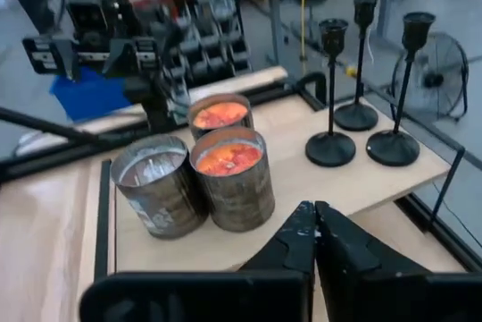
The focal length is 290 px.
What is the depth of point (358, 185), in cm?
35.4
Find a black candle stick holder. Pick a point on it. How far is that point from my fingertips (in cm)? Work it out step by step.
Where the fingertips would meet: pixel (311, 212), depth ~ 10.9 cm
Black candle stick holder: pixel (330, 147), depth ~ 38.8 cm
Forward = object depth - fingertip depth = 38.8 - 10.9 = 27.9 cm
Right of the fingertips ~ 5.2 cm
Down from the fingertips ~ -4.0 cm
Straight-line distance = sqrt(forward**2 + right**2 + down**2) = sqrt(27.9**2 + 5.2**2 + (-4.0)**2) = 28.7 cm
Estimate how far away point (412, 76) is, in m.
1.804
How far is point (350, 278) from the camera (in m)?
0.064
